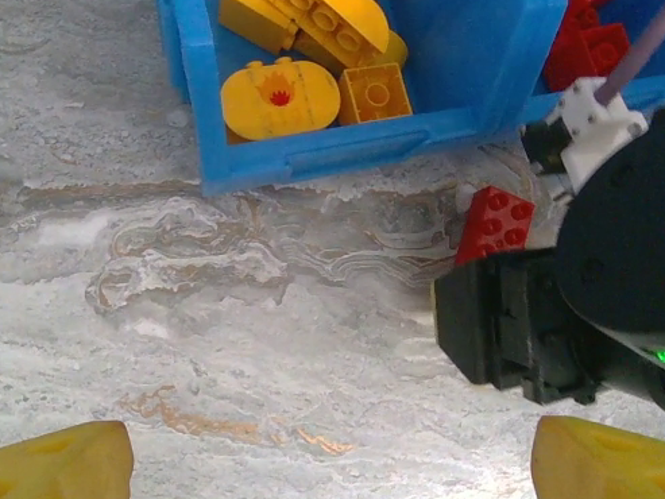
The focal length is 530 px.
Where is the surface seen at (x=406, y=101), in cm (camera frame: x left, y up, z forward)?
(-3.9, 7.7, 27.6)

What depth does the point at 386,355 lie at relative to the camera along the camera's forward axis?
30.4 cm

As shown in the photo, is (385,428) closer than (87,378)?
No

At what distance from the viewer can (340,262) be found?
30.4 cm

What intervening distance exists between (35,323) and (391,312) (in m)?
0.189

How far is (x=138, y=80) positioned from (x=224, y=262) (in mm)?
112

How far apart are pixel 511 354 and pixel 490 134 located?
4.08 inches

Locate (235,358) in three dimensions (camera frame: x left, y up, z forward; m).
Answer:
(0.052, -0.058, 0.283)

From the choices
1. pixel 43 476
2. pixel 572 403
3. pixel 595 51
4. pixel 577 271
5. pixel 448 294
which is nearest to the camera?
pixel 43 476

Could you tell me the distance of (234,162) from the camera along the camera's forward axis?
222mm

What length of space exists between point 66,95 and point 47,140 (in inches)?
1.07

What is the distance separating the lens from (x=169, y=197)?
0.936 ft

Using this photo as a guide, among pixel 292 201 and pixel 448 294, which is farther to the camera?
pixel 292 201

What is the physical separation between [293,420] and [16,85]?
0.231 metres

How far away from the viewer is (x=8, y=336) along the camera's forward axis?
0.844ft

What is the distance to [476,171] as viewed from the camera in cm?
33.3

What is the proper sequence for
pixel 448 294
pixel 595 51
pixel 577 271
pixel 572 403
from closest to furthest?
pixel 577 271 < pixel 448 294 < pixel 595 51 < pixel 572 403

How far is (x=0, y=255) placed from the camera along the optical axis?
261mm

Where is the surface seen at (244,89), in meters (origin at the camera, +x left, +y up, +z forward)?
(0.044, 0.079, 0.261)

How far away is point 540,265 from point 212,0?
0.760 ft

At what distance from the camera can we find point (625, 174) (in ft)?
0.438

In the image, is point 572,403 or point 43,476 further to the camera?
point 572,403

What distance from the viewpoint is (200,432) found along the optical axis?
0.274m
